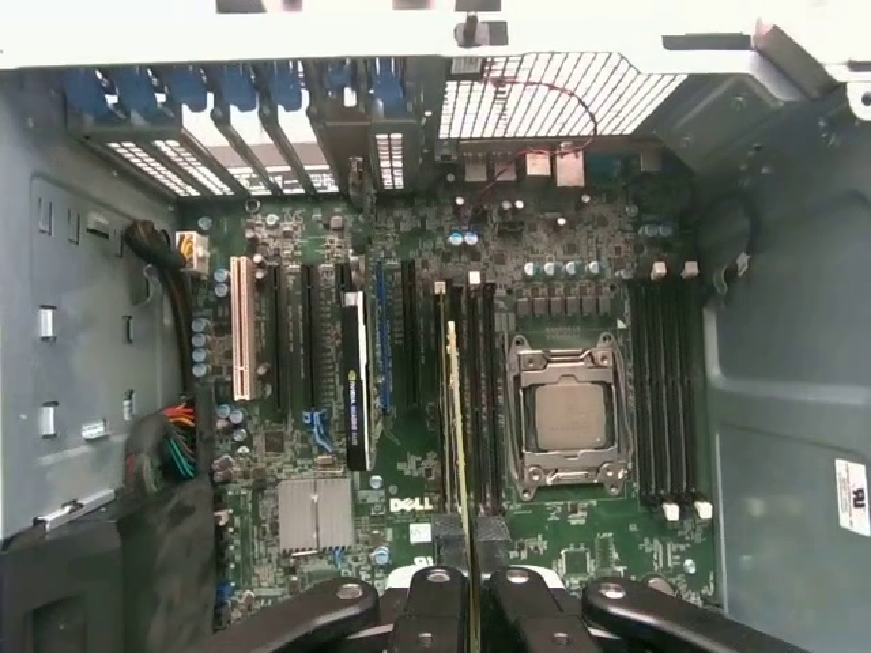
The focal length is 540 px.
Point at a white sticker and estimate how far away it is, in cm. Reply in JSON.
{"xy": [849, 497], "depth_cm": 23.4}
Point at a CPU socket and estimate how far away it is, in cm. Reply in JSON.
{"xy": [568, 415], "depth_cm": 33.2}
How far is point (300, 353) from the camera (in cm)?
33.5
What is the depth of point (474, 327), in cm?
33.6
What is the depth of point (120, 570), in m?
0.21
